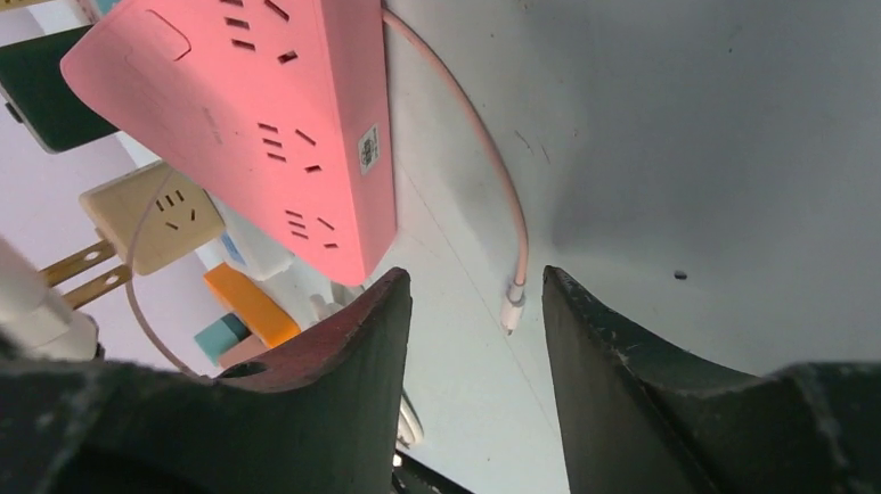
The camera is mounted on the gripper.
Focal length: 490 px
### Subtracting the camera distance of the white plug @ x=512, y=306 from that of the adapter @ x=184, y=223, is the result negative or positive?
Positive

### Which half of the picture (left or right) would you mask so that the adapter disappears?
Left

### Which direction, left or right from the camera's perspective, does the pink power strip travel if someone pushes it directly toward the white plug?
Right

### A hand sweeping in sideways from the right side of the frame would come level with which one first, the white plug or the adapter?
The white plug

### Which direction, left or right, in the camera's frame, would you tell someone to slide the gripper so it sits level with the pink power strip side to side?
Left

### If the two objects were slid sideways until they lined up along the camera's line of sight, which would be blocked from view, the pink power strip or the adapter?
The adapter

